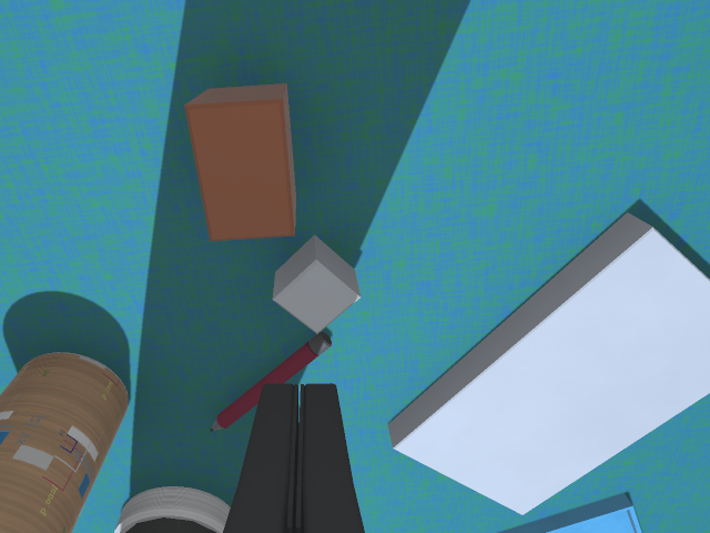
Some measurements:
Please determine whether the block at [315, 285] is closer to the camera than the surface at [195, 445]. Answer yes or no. yes
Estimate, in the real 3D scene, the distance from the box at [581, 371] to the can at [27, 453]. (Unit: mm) 288 mm
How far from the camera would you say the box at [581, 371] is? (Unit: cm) 26.5 cm
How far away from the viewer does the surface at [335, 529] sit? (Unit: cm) 7.6 cm
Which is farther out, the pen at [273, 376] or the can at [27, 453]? the pen
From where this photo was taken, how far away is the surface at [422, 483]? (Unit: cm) 33.4 cm
